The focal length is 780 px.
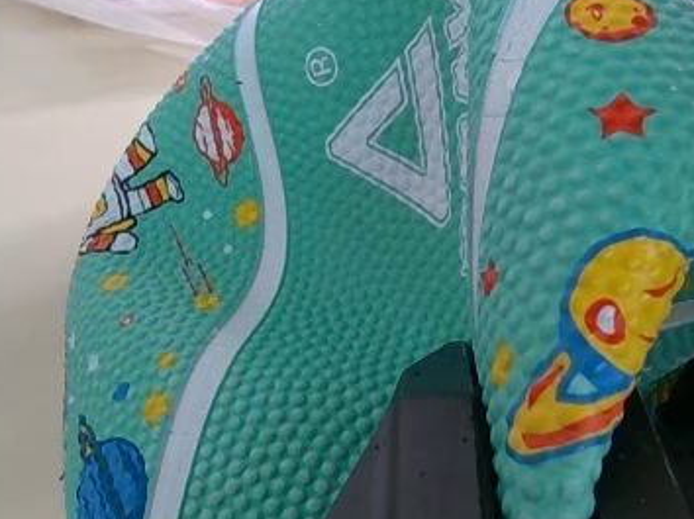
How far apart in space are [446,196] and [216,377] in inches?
1.69

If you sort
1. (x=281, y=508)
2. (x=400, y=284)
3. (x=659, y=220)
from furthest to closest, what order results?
1. (x=400, y=284)
2. (x=281, y=508)
3. (x=659, y=220)

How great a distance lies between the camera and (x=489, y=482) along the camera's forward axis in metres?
0.064

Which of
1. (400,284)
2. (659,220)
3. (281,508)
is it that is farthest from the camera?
(400,284)

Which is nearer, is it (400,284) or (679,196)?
(679,196)

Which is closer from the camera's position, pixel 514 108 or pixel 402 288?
pixel 514 108

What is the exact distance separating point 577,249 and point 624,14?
0.095 ft

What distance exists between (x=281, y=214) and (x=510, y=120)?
0.211 feet

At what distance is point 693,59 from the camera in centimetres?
7.3

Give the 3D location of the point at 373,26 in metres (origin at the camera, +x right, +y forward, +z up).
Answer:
(0.004, 0.127, 0.037)

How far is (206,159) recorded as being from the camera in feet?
0.482

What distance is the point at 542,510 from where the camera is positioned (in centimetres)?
6.0

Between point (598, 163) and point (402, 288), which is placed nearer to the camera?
point (598, 163)

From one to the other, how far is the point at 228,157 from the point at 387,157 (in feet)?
0.105

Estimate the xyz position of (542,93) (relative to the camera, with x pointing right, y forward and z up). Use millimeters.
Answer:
(19, 76, 16)

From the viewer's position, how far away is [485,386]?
7.0 centimetres

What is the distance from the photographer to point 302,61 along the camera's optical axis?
134 millimetres

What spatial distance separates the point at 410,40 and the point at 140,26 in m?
0.287

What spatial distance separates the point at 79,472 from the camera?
12.5 centimetres

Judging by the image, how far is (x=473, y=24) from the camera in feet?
0.313

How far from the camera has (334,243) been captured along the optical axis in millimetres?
129

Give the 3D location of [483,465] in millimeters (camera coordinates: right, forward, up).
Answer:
(11, 64, -17)
